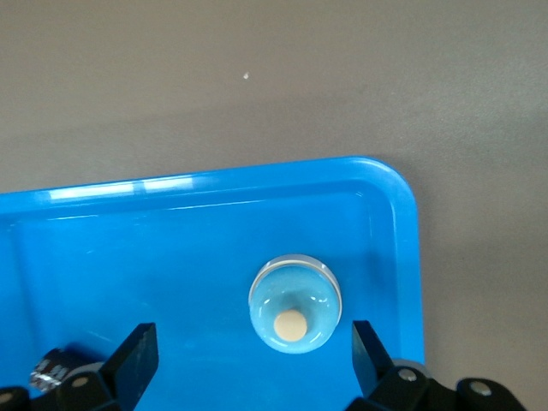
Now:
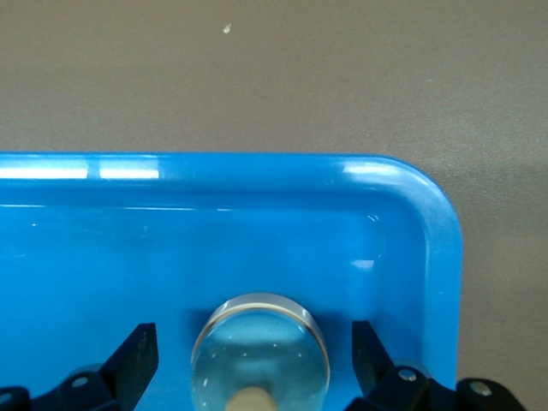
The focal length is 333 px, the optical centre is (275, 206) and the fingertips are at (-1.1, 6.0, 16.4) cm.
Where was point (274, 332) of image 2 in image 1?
[300, 277]
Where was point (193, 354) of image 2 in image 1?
[249, 297]
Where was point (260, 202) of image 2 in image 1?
[280, 193]
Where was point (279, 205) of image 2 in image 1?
[294, 193]
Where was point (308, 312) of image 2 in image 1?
[321, 262]
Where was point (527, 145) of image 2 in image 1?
[469, 131]
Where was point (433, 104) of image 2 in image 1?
[397, 109]
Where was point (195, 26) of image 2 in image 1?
[224, 77]
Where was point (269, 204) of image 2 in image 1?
[286, 194]
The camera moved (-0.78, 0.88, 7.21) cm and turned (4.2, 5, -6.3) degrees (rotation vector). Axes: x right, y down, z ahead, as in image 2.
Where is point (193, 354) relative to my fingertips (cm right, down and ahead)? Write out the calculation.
Same point in image 1: (249, 297)
Lens distortion: small
With the camera's turn undone = (249, 297) rotated by (-4.2, -5, 6.3) degrees = (207, 320)
Shift in y = 320 − 354 = -34 px
Pixels from centre = 320 − 206 = 114 px
Depth = (focal length × move down − pixels from centre × move ahead) / shift = (333 × 0.88 − 114 × 7.21) / (-34) = (293.04 − 821.94) / (-34) = -528.9 / (-34) = 15.6 cm
Right of the camera = (x − centre x) × depth / focal length = (193 − 275) × 15.6 / 333 = -3.8 cm
Down from the camera = (y − centre y) × depth / focal length = (354 − 206) × 15.6 / 333 = 6.9 cm
From the fingertips = (right, down, depth) − fingertips = (-3.8, 6.9, 15.6) − (-1.1, 6.0, 16.4) = (-2.7, 0.9, -0.8) cm
If I closed now, would that point be between the fingertips? maybe
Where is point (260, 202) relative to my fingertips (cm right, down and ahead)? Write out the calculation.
Same point in image 1: (280, 193)
Lens distortion: small
With the camera's turn undone = (280, 193) rotated by (-4.2, -5, 6.3) degrees = (251, 216)
Shift in y = 216 − 202 = 14 px
Pixels from centre = 216 − 206 = 10 px
Depth = (focal length × move down − pixels from centre × move ahead) / shift = (333 × 0.88 − 10 × 7.21) / 14 = (293.04 − 72.1) / 14 = 220.94 / 14 = 15.8 cm
Right of the camera = (x − centre x) × depth / focal length = (260 − 275) × 15.8 / 333 = -0.7 cm
Down from the camera = (y − centre y) × depth / focal length = (202 − 206) × 15.8 / 333 = -0.2 cm
From the fingertips = (right, down, depth) − fingertips = (-0.7, -0.2, 15.8) − (-1.1, 6.0, 16.4) = (0.4, -6.2, -0.6) cm
If I closed now, would that point be between the fingertips? no
